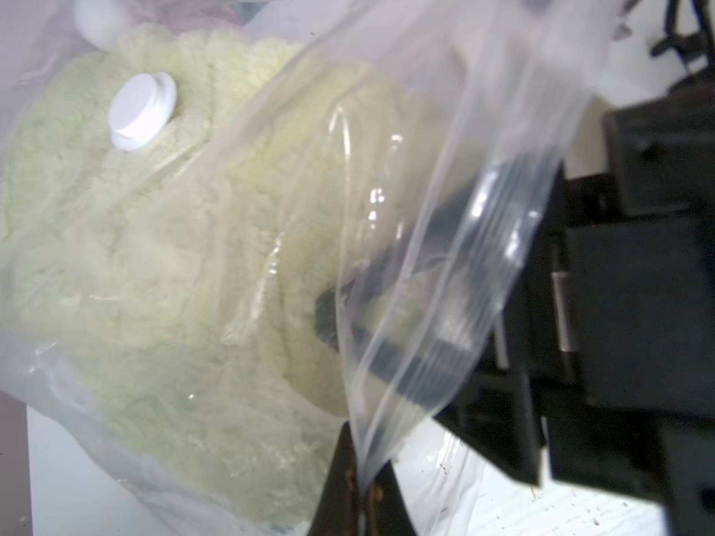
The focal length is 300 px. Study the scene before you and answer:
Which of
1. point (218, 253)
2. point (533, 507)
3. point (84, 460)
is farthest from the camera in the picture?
point (84, 460)

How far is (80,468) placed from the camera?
1.110 ft

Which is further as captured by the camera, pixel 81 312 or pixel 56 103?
pixel 56 103

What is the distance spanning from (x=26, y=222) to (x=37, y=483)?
349mm

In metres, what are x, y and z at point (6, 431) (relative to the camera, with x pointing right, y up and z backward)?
(-0.493, -0.215, -0.423)

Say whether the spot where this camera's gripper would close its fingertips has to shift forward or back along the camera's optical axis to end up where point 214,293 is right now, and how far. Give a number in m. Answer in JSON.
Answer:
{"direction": "forward", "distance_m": 0.053}

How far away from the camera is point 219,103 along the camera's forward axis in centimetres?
16.5

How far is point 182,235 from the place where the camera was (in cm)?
15.5

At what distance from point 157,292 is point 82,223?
0.075m

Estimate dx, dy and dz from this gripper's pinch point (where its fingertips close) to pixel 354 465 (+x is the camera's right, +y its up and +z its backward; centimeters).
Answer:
(-0.1, 0.3, 2.1)

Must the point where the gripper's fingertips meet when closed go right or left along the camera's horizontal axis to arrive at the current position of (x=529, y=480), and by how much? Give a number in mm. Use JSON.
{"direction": "right", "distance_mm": 33}

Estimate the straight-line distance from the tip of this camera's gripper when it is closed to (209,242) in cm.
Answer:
11.2

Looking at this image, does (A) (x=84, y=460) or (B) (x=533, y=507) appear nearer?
(B) (x=533, y=507)

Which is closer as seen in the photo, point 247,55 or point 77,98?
point 247,55

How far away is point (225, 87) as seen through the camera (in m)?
0.165

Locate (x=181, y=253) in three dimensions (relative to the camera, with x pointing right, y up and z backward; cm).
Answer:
(-9.1, 0.7, -15.4)

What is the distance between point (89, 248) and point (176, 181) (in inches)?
2.52

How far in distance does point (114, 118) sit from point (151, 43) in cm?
6.0

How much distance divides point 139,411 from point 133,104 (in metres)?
0.160

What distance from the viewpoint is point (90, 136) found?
0.643 ft

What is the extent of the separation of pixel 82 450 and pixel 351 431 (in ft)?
1.411

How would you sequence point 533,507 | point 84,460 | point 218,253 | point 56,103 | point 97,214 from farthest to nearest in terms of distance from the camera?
1. point 84,460
2. point 56,103
3. point 533,507
4. point 97,214
5. point 218,253

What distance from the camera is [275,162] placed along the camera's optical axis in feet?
0.499

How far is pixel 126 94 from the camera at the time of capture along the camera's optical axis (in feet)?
0.583

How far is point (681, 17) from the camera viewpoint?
0.216 metres

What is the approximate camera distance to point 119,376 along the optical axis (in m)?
0.158

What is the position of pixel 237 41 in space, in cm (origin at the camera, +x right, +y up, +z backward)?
(-6.8, 12.1, -16.9)
